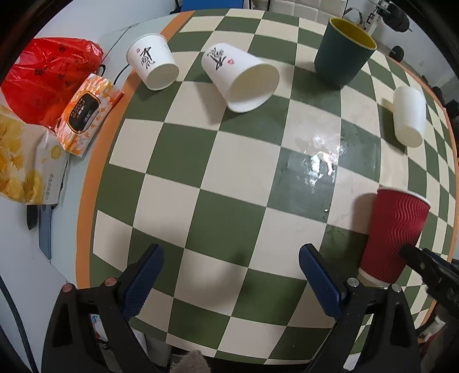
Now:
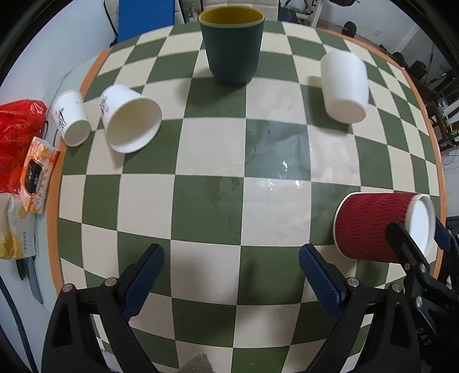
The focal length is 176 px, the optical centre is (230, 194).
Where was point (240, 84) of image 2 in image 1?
[337, 87]
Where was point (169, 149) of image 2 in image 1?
[276, 122]
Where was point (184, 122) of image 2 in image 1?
[291, 103]
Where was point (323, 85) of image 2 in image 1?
[395, 111]
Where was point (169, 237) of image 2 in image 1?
[265, 205]
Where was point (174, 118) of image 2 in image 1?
[281, 96]
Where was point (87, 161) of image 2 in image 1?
[167, 109]
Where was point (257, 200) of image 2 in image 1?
[344, 187]
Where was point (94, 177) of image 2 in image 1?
[176, 127]
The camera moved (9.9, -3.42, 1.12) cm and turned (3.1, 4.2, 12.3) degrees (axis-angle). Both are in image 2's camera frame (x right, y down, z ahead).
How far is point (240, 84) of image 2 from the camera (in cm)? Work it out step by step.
In image 1: (337, 87)
Lens distortion: too large to triangulate
Depth by eye ≈ 21.3 cm
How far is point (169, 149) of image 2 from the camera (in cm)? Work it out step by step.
In image 1: (276, 122)
Lens distortion: too large to triangulate
Depth by eye ≈ 20.5 cm
